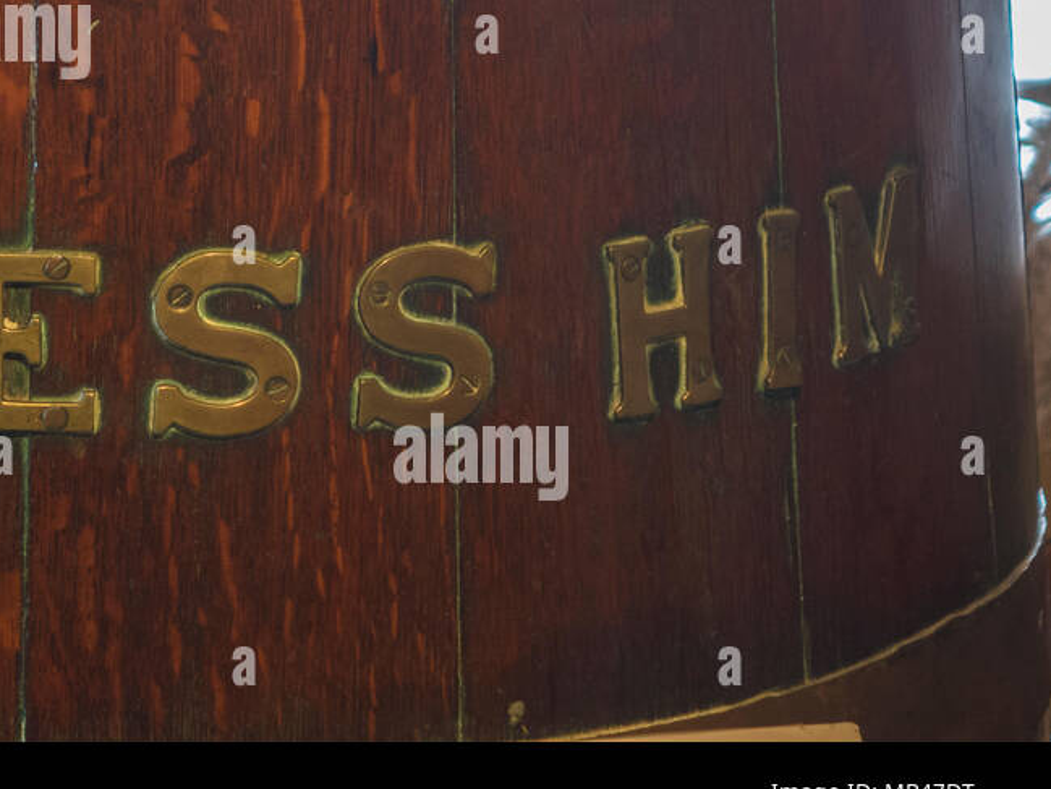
Q: What's the distance from my viewpoint to the letter m? No need to be exact.
A: 1.4 m
